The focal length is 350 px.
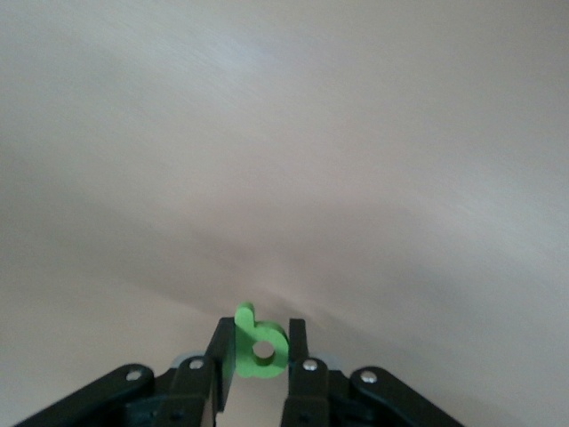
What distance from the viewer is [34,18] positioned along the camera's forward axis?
0.177 metres

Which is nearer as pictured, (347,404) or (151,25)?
(347,404)

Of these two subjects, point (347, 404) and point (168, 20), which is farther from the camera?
point (168, 20)

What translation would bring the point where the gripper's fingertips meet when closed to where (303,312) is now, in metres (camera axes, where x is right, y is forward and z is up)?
(0.021, 0.037, 0.003)

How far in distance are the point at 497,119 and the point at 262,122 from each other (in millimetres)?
124

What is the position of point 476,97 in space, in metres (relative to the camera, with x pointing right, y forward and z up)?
(0.099, 0.178, 0.061)

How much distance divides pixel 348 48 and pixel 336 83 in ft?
0.059

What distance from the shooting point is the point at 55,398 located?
8.50 inches

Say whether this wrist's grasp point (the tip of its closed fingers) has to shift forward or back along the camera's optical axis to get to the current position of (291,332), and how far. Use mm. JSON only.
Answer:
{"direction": "back", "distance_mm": 21}

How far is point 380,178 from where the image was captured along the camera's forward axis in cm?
18.6

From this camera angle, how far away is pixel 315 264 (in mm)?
196

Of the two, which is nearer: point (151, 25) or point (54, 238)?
point (151, 25)

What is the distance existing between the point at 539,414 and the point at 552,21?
22.1 centimetres

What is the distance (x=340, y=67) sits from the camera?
0.582ft

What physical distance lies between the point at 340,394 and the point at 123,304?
0.148 meters

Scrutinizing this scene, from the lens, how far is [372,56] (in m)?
0.176

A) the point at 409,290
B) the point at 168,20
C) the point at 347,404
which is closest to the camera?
the point at 347,404

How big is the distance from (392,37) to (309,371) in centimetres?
16.1

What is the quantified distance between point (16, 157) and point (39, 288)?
0.253ft

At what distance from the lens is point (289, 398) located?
0.311 ft

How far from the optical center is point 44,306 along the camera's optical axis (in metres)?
0.205

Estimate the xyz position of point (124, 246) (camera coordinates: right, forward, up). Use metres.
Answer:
(-0.094, 0.197, -0.018)

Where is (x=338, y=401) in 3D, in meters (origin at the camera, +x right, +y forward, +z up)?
(0.016, 0.106, -0.058)

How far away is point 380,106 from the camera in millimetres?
180

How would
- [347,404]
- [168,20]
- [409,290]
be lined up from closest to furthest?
1. [347,404]
2. [168,20]
3. [409,290]

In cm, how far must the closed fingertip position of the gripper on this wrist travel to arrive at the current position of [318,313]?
4.7

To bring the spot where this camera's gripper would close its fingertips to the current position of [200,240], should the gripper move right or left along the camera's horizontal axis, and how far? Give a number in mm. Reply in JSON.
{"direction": "left", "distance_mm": 38}
